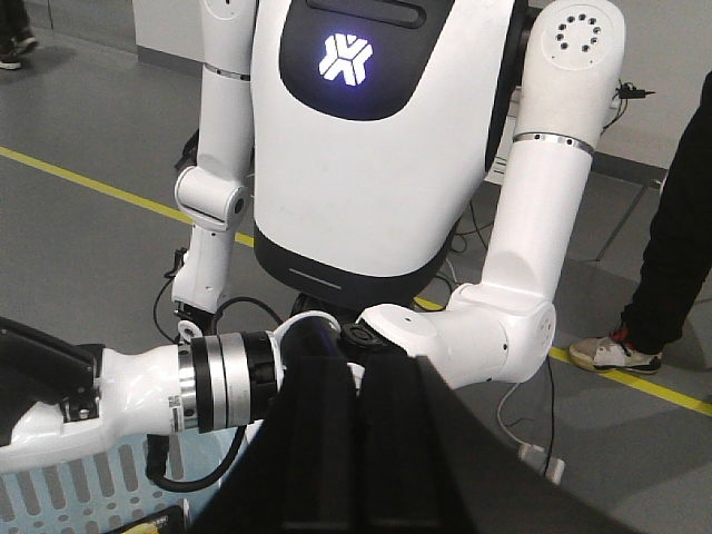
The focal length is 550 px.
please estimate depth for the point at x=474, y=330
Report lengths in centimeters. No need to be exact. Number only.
50
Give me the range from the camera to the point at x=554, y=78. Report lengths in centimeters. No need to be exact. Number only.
57
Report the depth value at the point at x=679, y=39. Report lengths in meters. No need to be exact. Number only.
2.85
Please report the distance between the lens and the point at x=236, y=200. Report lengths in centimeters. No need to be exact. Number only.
85
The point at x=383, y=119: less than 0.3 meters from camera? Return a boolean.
false
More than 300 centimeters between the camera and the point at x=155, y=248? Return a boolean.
false
